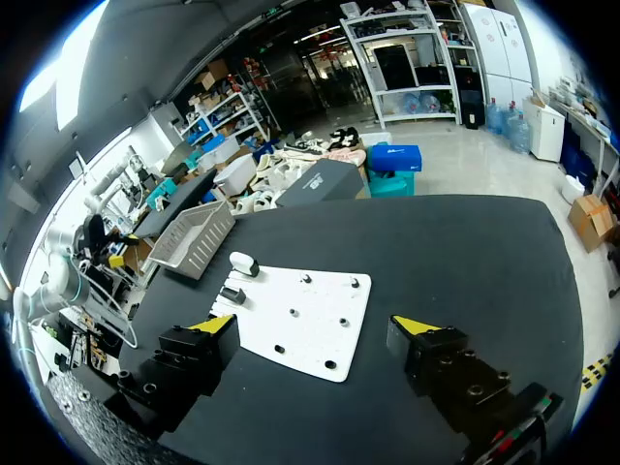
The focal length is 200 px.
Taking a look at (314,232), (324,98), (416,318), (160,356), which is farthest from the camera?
(324,98)

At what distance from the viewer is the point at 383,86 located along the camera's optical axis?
6.870 ft

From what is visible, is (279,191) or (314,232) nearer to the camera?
(314,232)

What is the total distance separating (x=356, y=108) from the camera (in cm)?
334.3

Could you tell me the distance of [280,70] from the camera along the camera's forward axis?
10.832 ft

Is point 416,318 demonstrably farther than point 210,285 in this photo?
No

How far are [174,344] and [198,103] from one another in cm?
448.5

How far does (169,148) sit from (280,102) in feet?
9.459

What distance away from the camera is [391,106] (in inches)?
92.67

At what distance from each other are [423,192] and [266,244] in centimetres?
143.6

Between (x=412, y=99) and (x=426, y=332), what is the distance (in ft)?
10.505

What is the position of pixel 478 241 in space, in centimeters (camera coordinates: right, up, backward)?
(26.2, 0.3, -25.0)

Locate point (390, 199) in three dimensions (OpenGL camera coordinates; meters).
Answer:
(0.158, 0.091, -0.393)

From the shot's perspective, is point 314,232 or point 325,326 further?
point 314,232

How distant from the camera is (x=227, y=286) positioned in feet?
1.311

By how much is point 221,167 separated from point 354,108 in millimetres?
2799

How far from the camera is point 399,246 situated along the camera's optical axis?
1.025 ft

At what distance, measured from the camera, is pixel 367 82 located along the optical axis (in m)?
2.118

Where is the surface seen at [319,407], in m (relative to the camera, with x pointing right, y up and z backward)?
(0.006, -0.206, -0.196)

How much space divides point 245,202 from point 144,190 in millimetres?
951

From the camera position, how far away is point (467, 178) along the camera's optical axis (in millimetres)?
1327

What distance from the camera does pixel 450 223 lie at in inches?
11.64

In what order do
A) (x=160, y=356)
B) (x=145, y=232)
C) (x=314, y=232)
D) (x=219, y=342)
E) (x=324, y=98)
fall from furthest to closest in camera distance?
(x=324, y=98), (x=145, y=232), (x=314, y=232), (x=219, y=342), (x=160, y=356)
